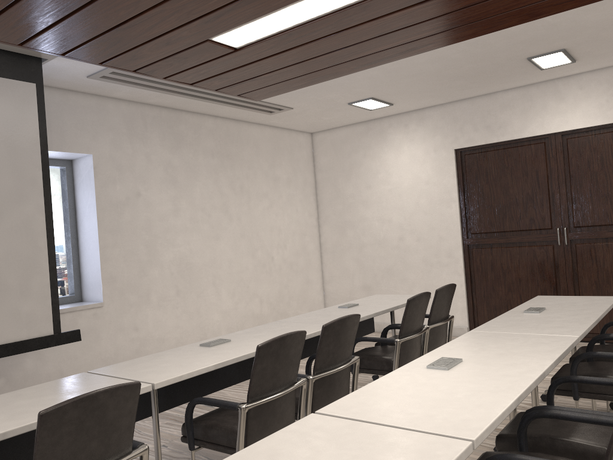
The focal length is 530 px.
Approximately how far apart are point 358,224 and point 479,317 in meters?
2.05

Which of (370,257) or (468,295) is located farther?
(370,257)

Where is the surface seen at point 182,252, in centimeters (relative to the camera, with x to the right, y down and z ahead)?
(-137, 25, 588)

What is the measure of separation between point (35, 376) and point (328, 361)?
2.95m

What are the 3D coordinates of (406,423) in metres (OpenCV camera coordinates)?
(0.32, 0.62, 1.70)

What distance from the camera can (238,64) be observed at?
320 cm

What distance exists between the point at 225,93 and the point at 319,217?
168 inches

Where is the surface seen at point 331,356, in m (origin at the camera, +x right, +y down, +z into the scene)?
(0.14, 0.71, 2.98)

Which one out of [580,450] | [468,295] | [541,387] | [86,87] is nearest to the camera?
[580,450]

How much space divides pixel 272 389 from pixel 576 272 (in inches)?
180

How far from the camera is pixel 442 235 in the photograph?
22.2 feet

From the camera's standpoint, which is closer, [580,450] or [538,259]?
[580,450]

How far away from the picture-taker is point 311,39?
2.89 metres

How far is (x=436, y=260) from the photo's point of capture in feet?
22.4

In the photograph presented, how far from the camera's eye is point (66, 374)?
4.76 m

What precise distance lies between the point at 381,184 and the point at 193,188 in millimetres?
2619

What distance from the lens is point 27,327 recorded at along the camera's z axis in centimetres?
390

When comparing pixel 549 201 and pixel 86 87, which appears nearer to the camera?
pixel 86 87

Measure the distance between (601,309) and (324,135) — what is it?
5033 millimetres

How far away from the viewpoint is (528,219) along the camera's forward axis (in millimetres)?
6159

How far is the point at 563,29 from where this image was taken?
4.33m

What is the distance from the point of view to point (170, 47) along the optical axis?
112 inches

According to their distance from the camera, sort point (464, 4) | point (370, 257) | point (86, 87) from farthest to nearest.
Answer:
point (370, 257) → point (86, 87) → point (464, 4)
